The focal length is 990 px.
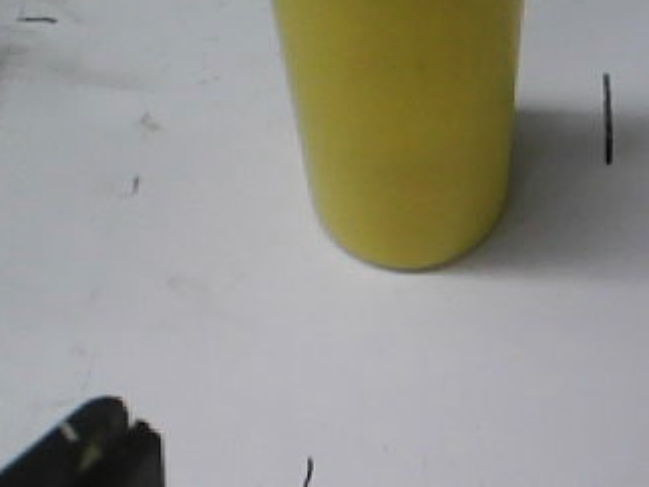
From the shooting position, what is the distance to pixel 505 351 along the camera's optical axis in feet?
0.943

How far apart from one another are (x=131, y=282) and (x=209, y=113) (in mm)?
68

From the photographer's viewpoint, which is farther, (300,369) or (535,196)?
(535,196)

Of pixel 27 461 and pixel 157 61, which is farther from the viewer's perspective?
pixel 157 61

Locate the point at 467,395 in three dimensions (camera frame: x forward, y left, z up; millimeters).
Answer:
(282, -41, -43)

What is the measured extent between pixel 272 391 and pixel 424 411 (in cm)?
4.4

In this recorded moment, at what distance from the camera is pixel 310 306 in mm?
302

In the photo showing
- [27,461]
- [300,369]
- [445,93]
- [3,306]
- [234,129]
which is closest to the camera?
[27,461]

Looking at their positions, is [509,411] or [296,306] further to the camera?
[296,306]

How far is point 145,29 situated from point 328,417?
0.546ft

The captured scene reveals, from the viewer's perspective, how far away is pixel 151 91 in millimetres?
352

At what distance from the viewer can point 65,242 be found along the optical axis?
1.059 feet

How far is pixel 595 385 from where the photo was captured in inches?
11.00

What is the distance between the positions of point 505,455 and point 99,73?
0.641 feet

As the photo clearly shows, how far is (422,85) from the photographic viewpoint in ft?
0.741

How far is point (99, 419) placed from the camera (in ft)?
0.352

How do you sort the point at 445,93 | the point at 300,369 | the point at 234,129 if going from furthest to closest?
the point at 234,129
the point at 300,369
the point at 445,93

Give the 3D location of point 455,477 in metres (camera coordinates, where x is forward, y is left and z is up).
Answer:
(0.270, -0.036, -0.063)

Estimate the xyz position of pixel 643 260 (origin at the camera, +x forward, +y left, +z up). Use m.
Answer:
(0.299, -0.098, -0.005)

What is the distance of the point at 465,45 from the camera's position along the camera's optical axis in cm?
21.9

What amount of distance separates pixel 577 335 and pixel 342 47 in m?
0.122

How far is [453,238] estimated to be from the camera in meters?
0.293

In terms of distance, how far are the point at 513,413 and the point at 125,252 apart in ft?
0.427
